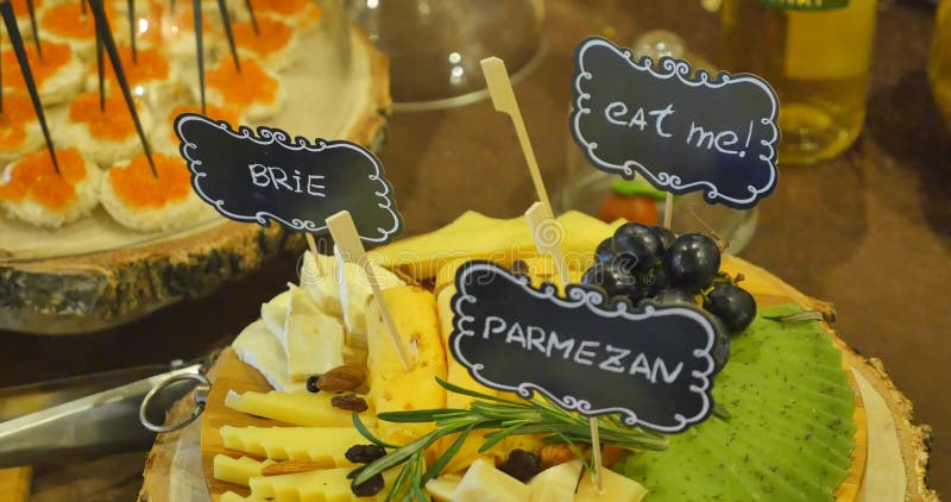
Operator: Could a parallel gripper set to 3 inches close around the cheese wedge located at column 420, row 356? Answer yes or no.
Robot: Yes.
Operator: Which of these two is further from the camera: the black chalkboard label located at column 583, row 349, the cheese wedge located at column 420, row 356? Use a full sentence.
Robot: Between the black chalkboard label located at column 583, row 349 and the cheese wedge located at column 420, row 356, the more distant from the lens is the cheese wedge.
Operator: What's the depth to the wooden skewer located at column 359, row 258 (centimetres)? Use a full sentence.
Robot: The z-distance from the camera to the wooden skewer located at column 359, row 258 is 54.1 centimetres.
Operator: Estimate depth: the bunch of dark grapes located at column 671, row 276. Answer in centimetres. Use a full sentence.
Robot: The range from the camera to the bunch of dark grapes located at column 671, row 276 is 56.9 centimetres.
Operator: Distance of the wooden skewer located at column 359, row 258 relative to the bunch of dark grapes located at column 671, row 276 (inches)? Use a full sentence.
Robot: The 3D distance between the bunch of dark grapes located at column 671, row 276 and the wooden skewer located at column 359, row 258 comes to 4.5 inches.
